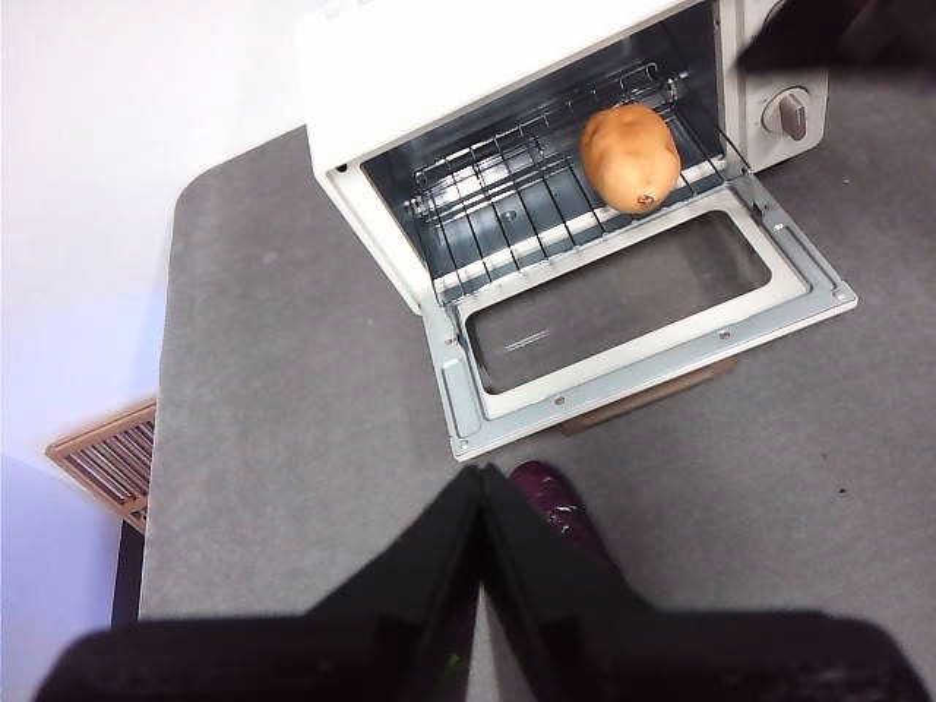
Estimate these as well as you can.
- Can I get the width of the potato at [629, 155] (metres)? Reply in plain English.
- The potato at [629, 155] measures 0.068 m across.
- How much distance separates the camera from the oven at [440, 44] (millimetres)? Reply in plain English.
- In camera coordinates, the oven at [440, 44] has a depth of 467 mm.
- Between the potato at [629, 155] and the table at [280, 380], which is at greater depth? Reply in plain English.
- Comparing the potato at [629, 155] with the table at [280, 380], the object at greater depth is the table.
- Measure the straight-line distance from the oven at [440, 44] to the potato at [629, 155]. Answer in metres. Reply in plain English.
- Going straight from the oven at [440, 44] to the potato at [629, 155] covers 0.155 m.
